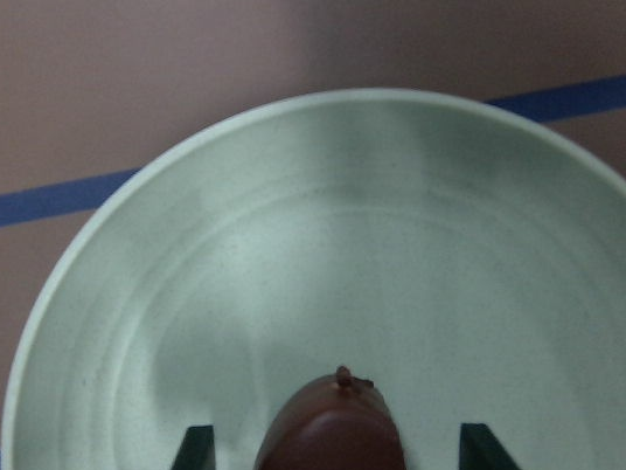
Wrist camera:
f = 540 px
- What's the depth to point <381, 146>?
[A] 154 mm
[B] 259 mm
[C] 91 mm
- [A] 154 mm
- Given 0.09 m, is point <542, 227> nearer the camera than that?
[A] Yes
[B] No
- [B] No
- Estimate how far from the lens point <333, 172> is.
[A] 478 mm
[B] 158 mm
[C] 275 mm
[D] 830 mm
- [B] 158 mm
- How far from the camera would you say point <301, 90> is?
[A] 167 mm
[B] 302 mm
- [A] 167 mm
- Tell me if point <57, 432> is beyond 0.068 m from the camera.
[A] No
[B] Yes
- [B] Yes
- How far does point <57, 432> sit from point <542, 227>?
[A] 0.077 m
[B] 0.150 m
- [B] 0.150 m
